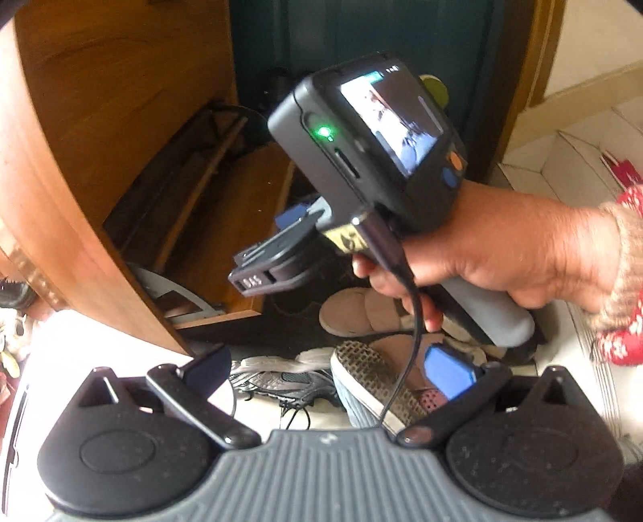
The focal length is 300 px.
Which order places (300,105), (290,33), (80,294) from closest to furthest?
1. (300,105)
2. (80,294)
3. (290,33)

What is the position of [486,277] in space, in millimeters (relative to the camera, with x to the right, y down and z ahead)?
(76, 0, 130)

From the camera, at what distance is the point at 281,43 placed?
0.744 meters

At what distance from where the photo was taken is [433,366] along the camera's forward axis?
0.131 meters

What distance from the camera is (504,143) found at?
0.749 m

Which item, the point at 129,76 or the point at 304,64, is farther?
the point at 304,64

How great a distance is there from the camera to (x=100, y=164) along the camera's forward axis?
0.848 ft

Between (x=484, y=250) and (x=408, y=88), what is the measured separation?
82 mm

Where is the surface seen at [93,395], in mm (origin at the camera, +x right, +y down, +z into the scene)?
(-78, 39, 70)

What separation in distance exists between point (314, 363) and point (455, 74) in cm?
99.6

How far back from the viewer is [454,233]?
0.127 metres

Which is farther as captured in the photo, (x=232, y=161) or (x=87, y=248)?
(x=232, y=161)

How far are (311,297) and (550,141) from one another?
35.51 inches

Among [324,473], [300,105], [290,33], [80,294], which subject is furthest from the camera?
[290,33]

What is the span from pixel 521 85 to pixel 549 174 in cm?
31.9

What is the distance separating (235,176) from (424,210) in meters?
0.737

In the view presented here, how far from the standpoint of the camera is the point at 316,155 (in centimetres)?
9.6

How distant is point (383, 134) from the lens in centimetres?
9.5

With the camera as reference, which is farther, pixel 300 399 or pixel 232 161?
pixel 232 161

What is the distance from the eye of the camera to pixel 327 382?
49.7 centimetres

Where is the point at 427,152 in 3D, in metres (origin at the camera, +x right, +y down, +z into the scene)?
(0.041, -0.052, 0.112)

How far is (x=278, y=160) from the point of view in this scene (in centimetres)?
68.5

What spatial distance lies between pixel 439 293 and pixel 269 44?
1000mm
